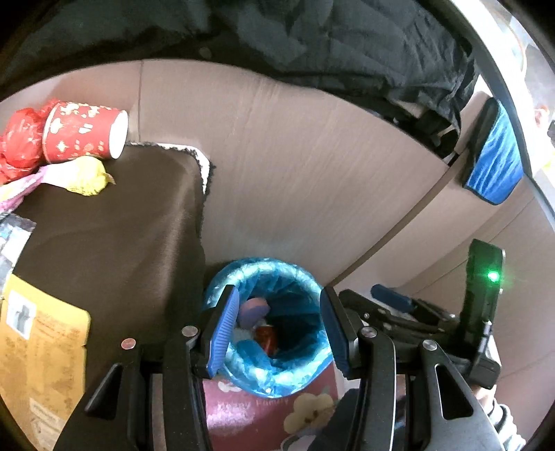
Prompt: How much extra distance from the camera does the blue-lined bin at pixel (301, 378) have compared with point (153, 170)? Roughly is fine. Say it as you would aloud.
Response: one hundred twenty-one millimetres

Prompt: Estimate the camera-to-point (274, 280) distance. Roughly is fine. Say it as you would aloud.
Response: four hundred fourteen millimetres

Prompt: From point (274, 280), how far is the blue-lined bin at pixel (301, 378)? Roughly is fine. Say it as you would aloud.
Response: one hundred ninety-five millimetres

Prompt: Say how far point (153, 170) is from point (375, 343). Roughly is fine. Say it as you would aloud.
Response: two hundred seven millimetres

